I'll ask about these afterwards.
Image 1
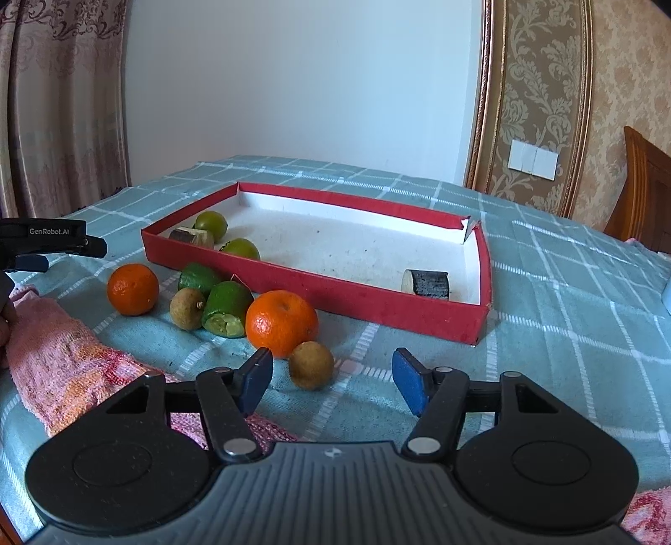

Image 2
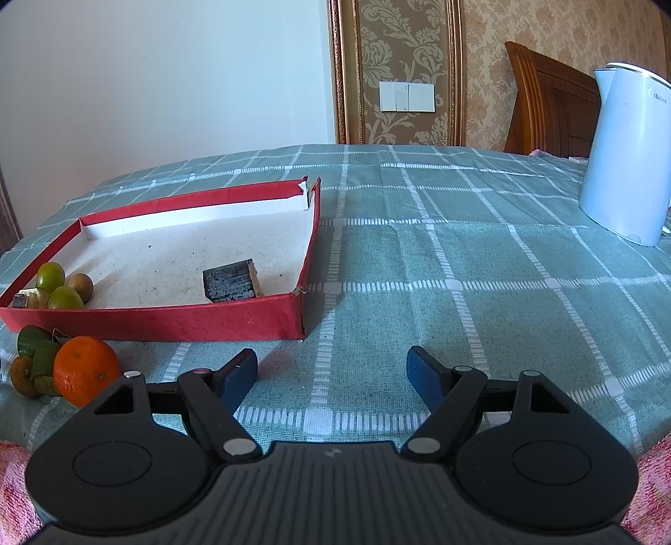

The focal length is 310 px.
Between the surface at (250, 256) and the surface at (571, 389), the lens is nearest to the surface at (571, 389).
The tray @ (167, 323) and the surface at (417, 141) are 35 in apart.
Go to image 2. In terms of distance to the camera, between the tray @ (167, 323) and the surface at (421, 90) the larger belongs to the surface at (421, 90).
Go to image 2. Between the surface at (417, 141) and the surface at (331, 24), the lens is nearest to the surface at (331, 24).
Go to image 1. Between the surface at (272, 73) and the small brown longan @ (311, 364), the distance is 38 in.
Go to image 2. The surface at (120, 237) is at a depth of 12 in.
